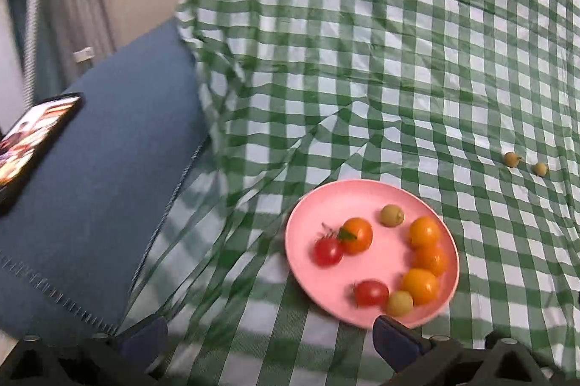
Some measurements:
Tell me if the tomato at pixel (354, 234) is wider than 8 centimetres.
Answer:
nope
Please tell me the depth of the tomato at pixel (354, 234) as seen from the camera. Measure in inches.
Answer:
roughly 12.4 inches
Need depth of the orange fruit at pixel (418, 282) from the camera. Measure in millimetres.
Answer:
roughly 287 millimetres
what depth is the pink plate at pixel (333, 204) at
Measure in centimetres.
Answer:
roughly 37.3 centimetres
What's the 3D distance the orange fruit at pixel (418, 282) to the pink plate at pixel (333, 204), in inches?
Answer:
roughly 5.5 inches
